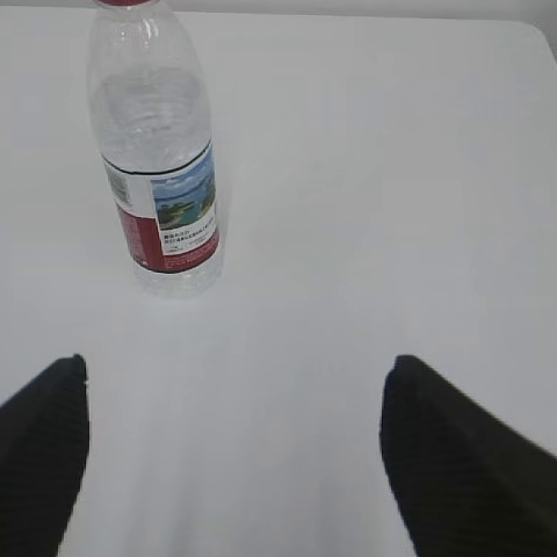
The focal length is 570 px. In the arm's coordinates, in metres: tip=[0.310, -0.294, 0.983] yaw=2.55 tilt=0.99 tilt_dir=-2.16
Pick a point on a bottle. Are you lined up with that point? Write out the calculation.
Bottle: at (153, 151)
Spot straight below the gripper: (229, 523)
Error right in the picture ~ -0.036 m
Error up in the picture ~ 0.158 m
Picture right, in the arm's axes = (cos(yaw), sin(yaw)) = (cos(2.55), sin(2.55)) = (-0.830, 0.558)
Picture up, in the arm's axes = (-sin(yaw), cos(yaw)) = (-0.558, -0.830)
Move = error right * picture right + error up * picture up = -0.036 * (-0.830, 0.558) + 0.158 * (-0.558, -0.830) = (-0.058, -0.151) m
Goal = tip + move = (0.310, -0.294) + (-0.058, -0.151) = (0.252, -0.445) m
Length of the move = sqrt((-0.058)**2 + (-0.151)**2) = 0.162 m
Lined up (within 0.02 m)? 0.162 >= 0.02, so no
